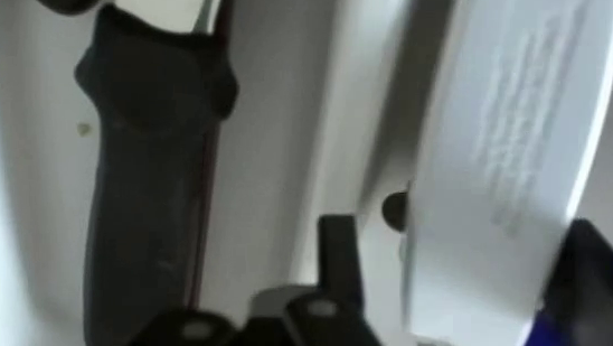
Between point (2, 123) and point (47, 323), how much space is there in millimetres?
75

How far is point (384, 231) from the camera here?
0.209 meters

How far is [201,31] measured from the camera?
0.169 meters

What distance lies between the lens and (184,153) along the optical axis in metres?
0.191

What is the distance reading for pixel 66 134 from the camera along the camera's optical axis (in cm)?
21.5

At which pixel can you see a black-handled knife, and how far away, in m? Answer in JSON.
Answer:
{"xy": [152, 204], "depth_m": 0.203}

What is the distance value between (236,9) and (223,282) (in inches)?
3.68

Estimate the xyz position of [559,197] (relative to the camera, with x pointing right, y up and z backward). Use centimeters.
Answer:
(4.6, -0.4, -14.9)

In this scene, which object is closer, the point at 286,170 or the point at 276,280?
the point at 286,170

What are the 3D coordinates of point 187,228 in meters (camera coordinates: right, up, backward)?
(-0.031, -0.014, -0.210)

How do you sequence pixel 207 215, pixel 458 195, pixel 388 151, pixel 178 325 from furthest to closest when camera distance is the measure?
1. pixel 207 215
2. pixel 388 151
3. pixel 458 195
4. pixel 178 325

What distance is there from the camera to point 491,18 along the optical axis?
0.444 feet

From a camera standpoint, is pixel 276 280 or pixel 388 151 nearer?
pixel 388 151

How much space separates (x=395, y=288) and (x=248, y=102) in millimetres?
65

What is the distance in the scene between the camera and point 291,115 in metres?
0.200

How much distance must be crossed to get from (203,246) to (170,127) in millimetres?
56

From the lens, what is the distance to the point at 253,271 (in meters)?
0.238

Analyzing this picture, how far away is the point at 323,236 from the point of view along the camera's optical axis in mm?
153
